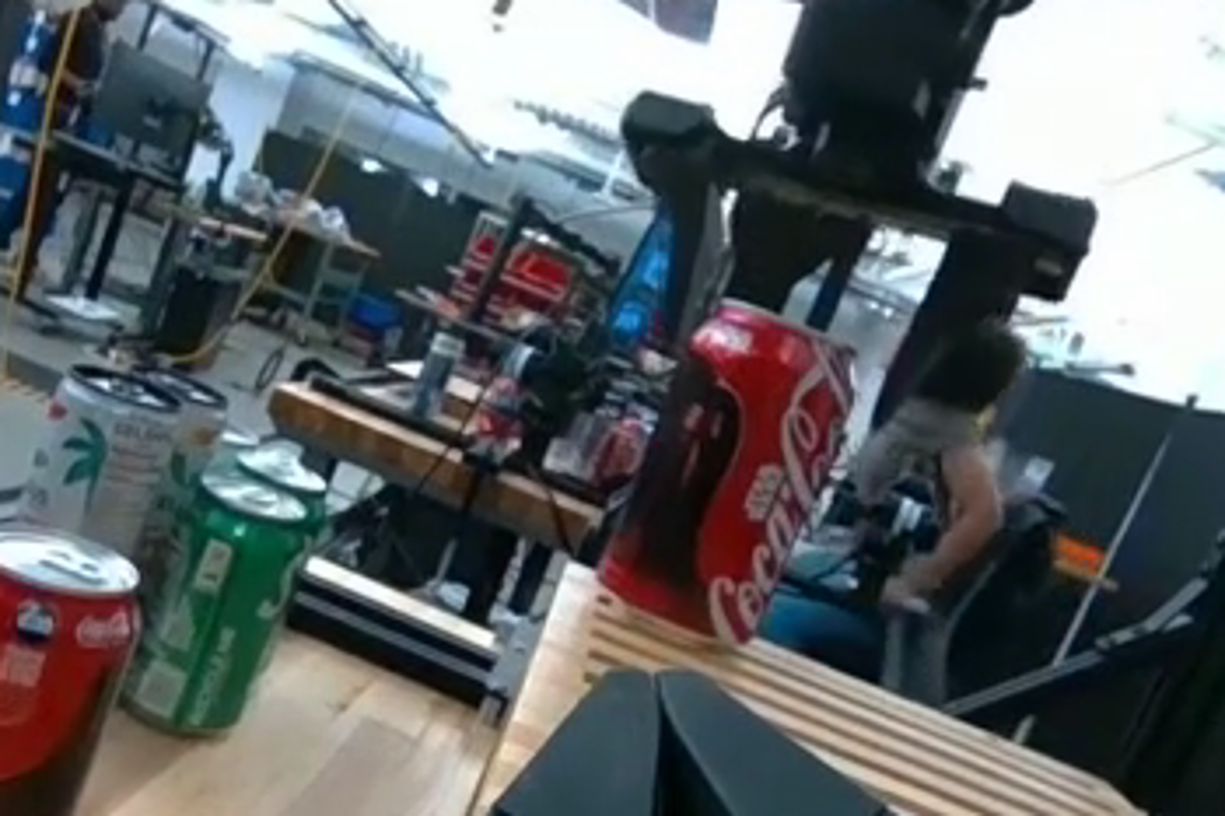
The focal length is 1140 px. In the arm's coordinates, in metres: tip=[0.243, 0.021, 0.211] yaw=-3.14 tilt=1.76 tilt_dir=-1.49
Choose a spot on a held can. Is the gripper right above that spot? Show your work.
Held can: pixel (736, 474)
Going straight down, the gripper lands: below the image
Offset right in the image ≈ 0.053 m
Offset up in the image ≈ 0.314 m
Image right, in the arm's axes = (cos(yaw), sin(yaw)) = (cos(-3.14), sin(-3.14)) = (-1.000, -0.002)
Image up, in the arm's axes = (-sin(yaw), cos(yaw)) = (0.002, -1.000)
Move = offset right × image right + offset up × image up = 0.053 × (-1.000, -0.002) + 0.314 × (0.002, -1.000) = (-0.052, -0.314) m
New position = tip + move = (0.243, 0.021) + (-0.052, -0.314) = (0.191, -0.293) m
Length of the move = √((-0.052)² + (-0.314)²) = 0.318 m
Lined up (within 0.02 m)? 0.318 ≥ 0.02, so no
